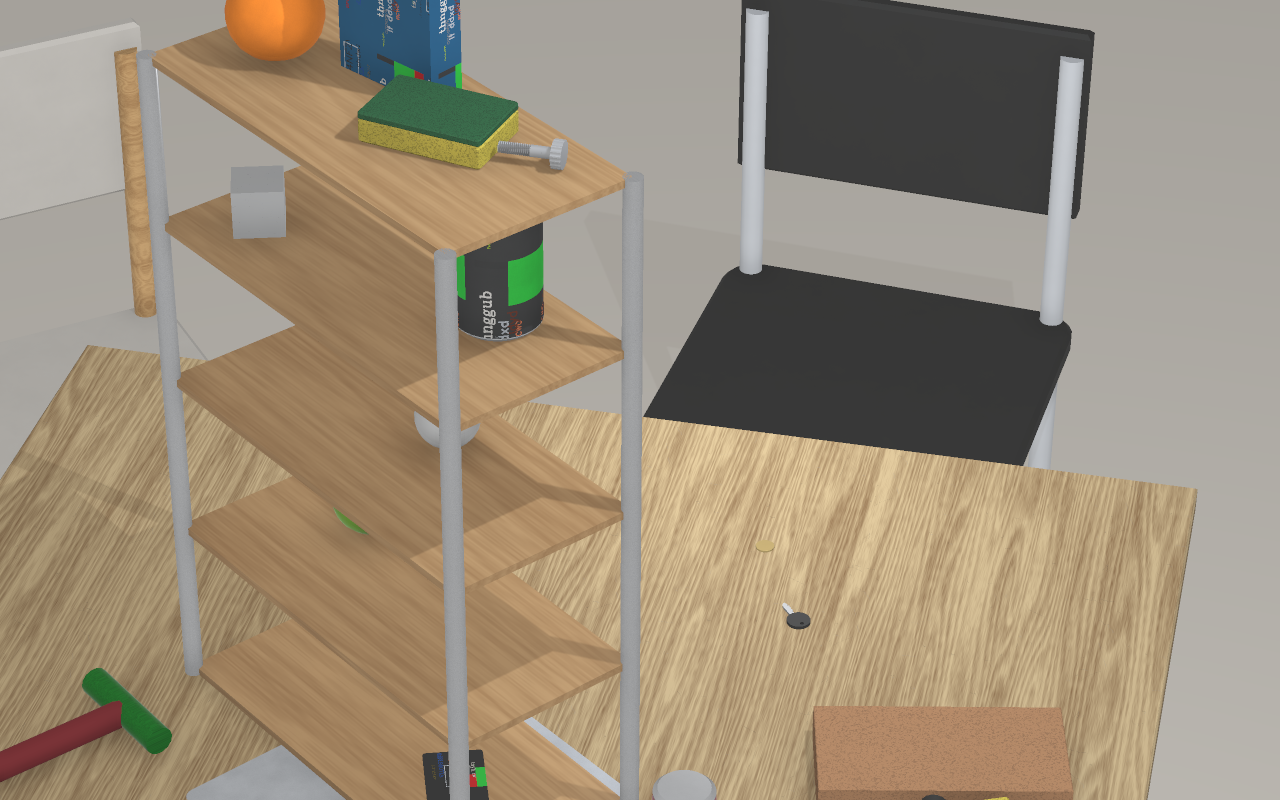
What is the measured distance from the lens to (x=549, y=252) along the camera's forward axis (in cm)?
542.0

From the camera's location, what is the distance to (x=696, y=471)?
3.611m

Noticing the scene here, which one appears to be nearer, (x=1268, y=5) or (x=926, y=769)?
(x=926, y=769)

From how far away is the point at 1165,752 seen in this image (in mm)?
4448

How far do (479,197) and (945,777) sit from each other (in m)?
0.724

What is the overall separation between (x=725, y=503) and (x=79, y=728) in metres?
0.699

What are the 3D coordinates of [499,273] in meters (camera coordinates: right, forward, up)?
(-0.111, 2.877, 0.100)

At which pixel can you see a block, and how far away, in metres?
(258,202), 3.029 metres

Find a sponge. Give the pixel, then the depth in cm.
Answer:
(438,121), 283.9 cm

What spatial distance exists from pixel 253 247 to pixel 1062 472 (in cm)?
96.3

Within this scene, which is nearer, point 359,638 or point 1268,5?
point 359,638

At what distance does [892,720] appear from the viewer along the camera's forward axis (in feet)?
10.597

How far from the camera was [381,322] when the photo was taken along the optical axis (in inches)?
115.72

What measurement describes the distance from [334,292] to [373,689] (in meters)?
0.481

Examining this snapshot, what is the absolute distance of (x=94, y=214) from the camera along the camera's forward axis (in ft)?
18.058

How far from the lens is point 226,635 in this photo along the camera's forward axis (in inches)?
133.19

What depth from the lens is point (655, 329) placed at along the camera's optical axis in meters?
5.244

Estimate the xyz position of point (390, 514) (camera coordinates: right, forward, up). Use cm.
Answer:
(-20.5, 298.9, -9.4)

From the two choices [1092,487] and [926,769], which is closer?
[926,769]
